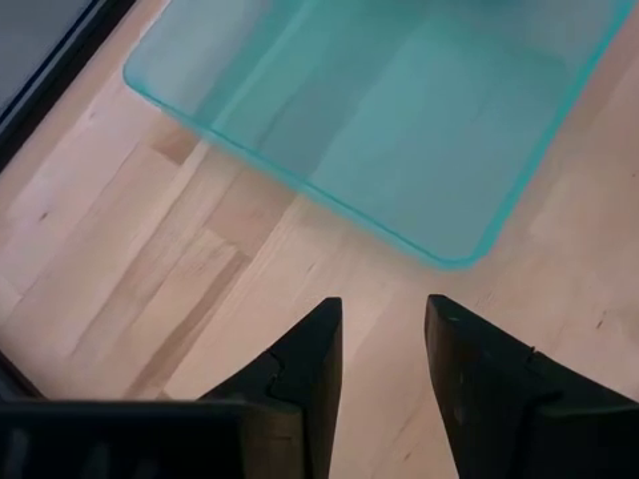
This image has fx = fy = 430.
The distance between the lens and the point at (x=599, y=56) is 0.279 m.
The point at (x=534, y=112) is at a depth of 0.281 m.
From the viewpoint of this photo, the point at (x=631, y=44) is 0.277 m away.
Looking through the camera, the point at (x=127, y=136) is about 0.355 m away.
